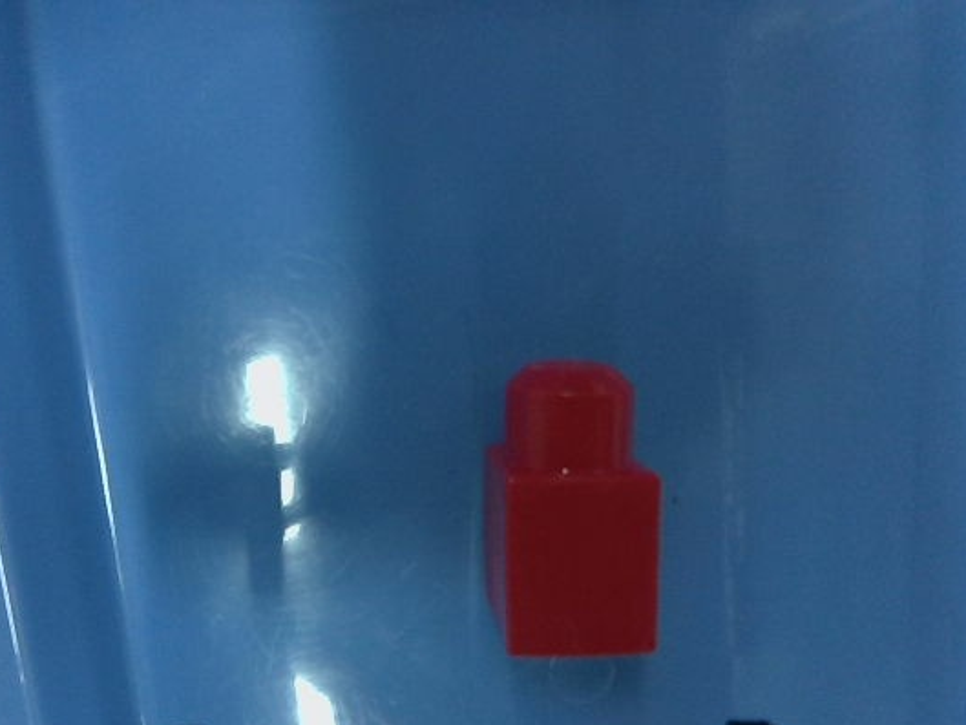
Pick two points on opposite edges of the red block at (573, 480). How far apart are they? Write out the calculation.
Physical span ≈ 6.0 cm
Edges: (573, 362), (573, 654)
Apparent span = 654 − 362 = 292 px
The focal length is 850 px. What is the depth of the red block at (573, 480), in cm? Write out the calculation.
Depth = focal length × physical span ÷ apparent span = 850 × 6.0 ÷ 292 = 17.5 cm
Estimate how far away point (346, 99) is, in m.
0.178
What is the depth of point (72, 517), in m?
0.183
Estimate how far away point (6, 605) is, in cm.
16.7
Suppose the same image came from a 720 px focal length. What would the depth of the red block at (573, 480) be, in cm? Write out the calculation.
Depth = focal length × physical span ÷ apparent span = 720 × 6.0 ÷ 292 = 14.8 cm
